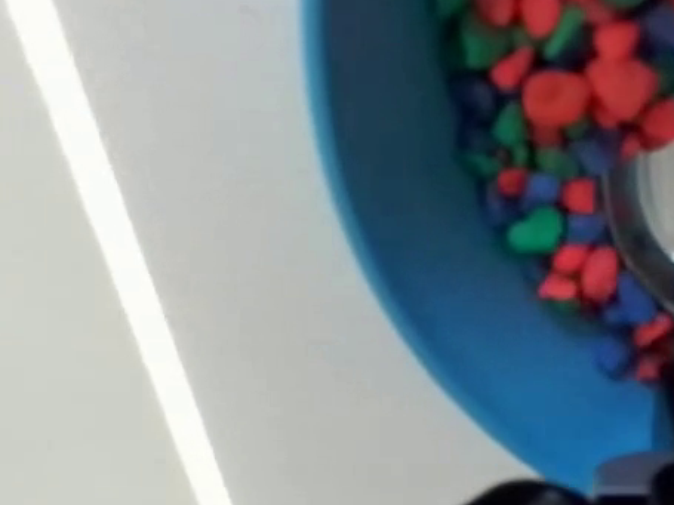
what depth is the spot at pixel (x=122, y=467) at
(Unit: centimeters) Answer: 29.7cm
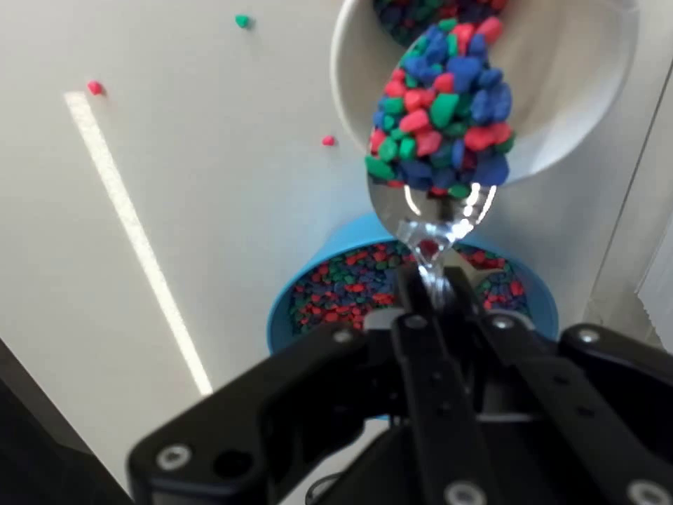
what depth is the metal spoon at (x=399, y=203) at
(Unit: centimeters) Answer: 15.9cm
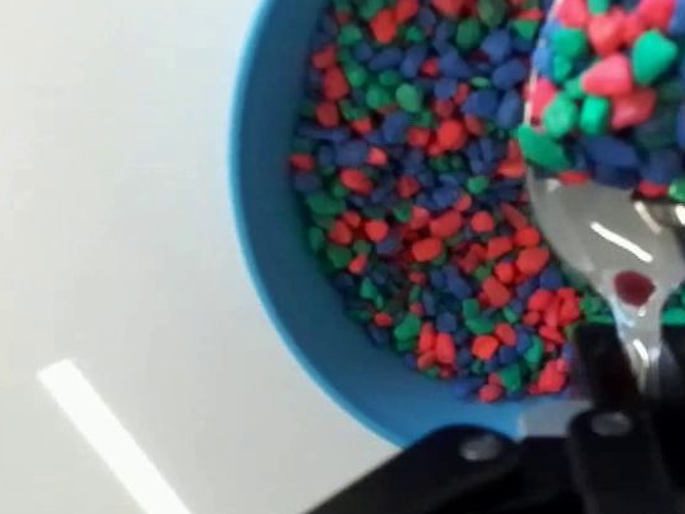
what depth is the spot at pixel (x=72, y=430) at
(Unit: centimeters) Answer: 32.5cm
